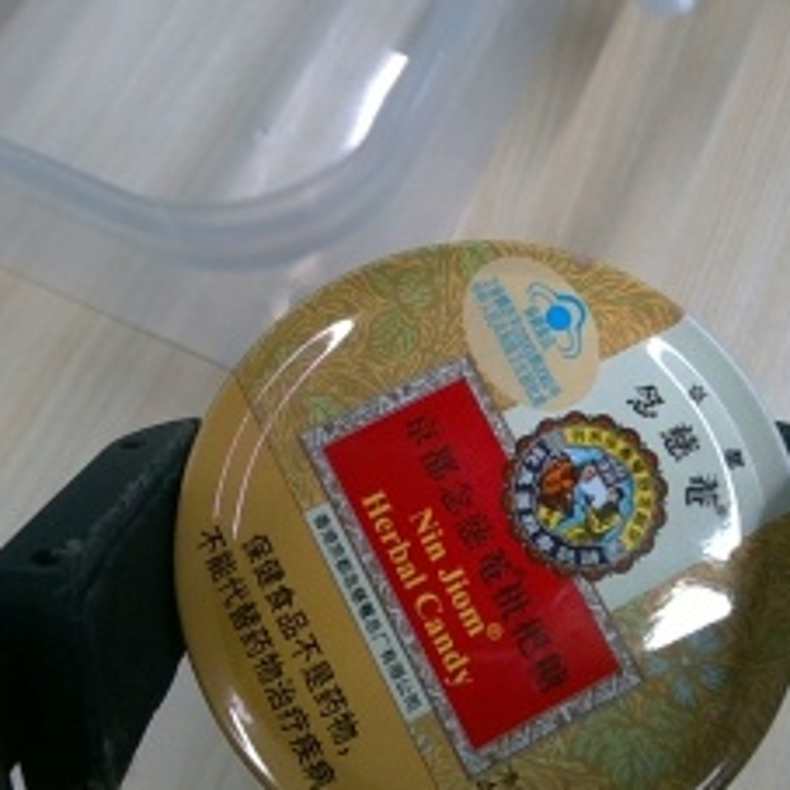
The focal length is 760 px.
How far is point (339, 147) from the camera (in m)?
0.24
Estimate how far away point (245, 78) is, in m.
0.25
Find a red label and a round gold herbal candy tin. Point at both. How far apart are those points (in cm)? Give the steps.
Red label: at (516, 649), depth ≈ 7.4 cm
Round gold herbal candy tin: at (488, 541), depth ≈ 7.6 cm
Offset across the image ≈ 1.1 cm
Depth offset = 7.6 - 7.4 = 0.2 cm
Distance = sqrt(offset across the image^2 + depth offset^2) = sqrt(1.1^2 + 0.2^2) = 1.1 cm
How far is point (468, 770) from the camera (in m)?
0.07
